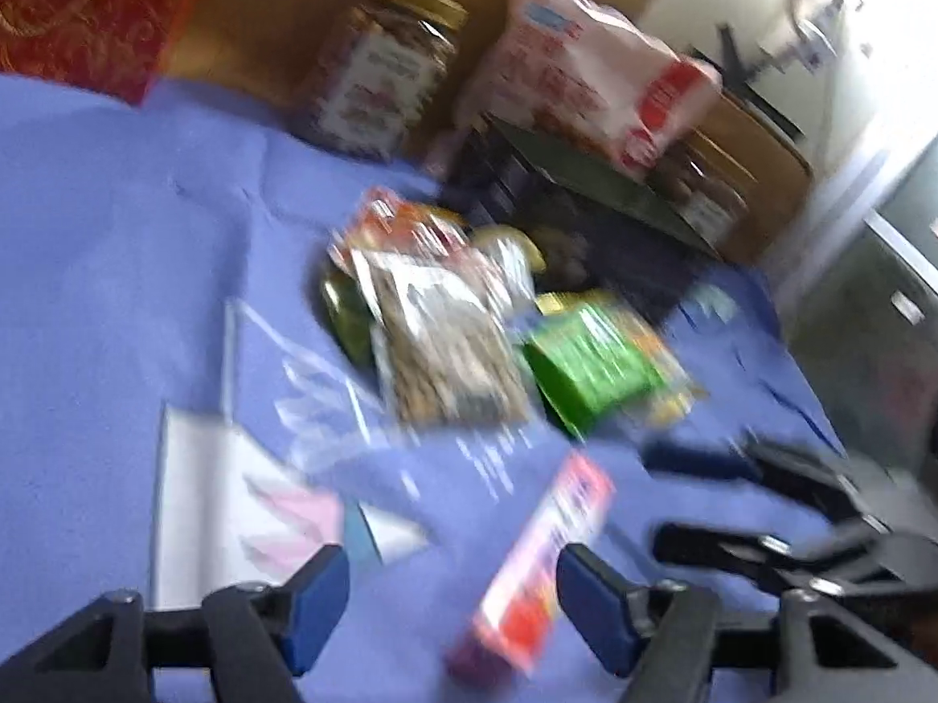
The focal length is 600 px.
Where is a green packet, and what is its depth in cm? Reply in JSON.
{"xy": [587, 371], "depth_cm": 31.9}
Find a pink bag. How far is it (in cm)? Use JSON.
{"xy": [569, 71], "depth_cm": 45.9}
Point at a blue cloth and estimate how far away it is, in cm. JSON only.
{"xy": [25, 259], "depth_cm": 19.3}
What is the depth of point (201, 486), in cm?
17.9
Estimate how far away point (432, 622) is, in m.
0.193
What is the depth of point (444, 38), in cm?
40.9
